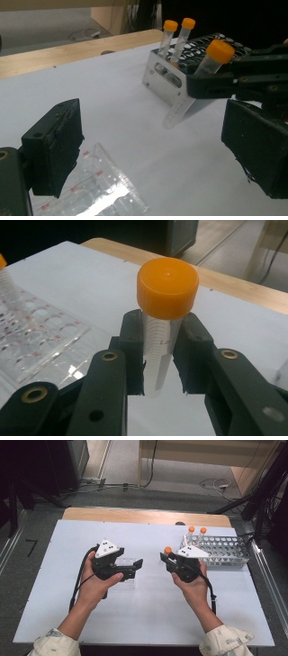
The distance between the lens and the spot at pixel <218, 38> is 46.4 cm.
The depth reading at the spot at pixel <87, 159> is 17.7 cm.
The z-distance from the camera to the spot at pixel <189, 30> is 34.7 cm.
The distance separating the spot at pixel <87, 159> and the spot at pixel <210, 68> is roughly 13.8 cm.
